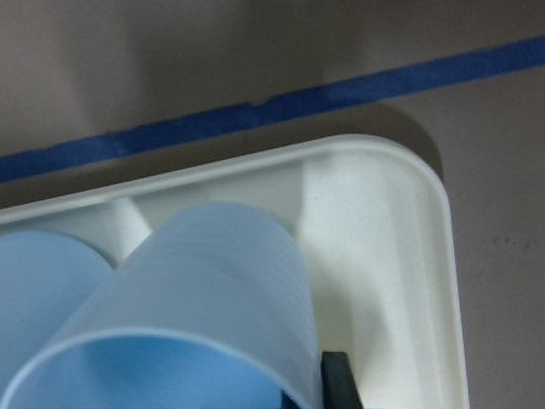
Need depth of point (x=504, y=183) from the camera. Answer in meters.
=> 0.203 m
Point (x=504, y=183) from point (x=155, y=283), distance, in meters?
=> 0.132 m
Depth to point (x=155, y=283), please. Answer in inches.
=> 5.5 in
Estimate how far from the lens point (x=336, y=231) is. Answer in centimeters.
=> 21.1 cm
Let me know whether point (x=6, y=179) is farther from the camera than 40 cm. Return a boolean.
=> false
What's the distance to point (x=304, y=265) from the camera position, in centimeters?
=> 20.4 cm
